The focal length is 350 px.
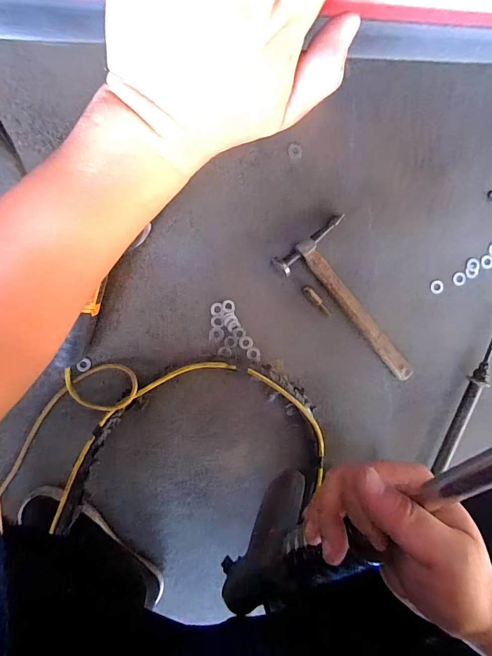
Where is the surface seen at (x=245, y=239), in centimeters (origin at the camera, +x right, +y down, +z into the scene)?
(0.0, -15.2, 60.3)

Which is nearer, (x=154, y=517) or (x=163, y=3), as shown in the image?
(x=163, y=3)

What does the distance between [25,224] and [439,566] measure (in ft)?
0.95

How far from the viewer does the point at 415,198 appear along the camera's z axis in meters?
0.61

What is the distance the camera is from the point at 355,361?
2.049ft

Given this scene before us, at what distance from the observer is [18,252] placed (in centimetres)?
18.9

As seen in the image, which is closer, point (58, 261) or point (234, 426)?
point (58, 261)

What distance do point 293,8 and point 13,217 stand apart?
0.17 meters

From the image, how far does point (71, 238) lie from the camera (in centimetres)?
19.9

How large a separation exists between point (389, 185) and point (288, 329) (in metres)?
0.30

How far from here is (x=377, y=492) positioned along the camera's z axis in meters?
0.21

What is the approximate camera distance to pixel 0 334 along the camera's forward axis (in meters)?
0.19

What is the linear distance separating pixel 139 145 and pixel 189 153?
29 millimetres

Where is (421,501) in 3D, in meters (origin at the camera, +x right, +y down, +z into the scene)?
(0.105, 0.104, 0.210)

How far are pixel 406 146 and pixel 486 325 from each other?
0.35 m

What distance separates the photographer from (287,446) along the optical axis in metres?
0.62

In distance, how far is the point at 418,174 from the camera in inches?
23.89

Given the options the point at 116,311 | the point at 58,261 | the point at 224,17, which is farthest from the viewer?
the point at 116,311

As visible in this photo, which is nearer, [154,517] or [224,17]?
[224,17]

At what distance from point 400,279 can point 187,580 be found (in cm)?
66.3

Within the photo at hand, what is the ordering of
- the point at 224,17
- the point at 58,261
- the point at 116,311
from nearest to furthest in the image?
1. the point at 224,17
2. the point at 58,261
3. the point at 116,311

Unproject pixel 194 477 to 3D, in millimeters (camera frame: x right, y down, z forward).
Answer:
(-92, 268, 630)

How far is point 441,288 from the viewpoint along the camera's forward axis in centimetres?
62.2
